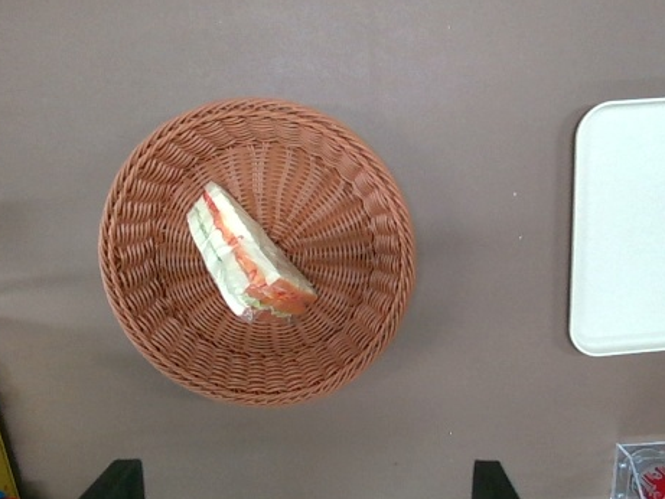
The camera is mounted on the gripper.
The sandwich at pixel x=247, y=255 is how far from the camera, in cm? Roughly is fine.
~47 centimeters

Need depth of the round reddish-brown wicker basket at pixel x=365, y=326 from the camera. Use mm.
~556 millimeters

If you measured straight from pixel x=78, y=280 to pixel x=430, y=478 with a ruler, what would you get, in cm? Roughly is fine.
~44 centimeters

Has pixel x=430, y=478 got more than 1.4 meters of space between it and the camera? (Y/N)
N

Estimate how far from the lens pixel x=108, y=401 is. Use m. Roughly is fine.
~0.61 meters

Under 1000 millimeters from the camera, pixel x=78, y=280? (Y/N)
Y

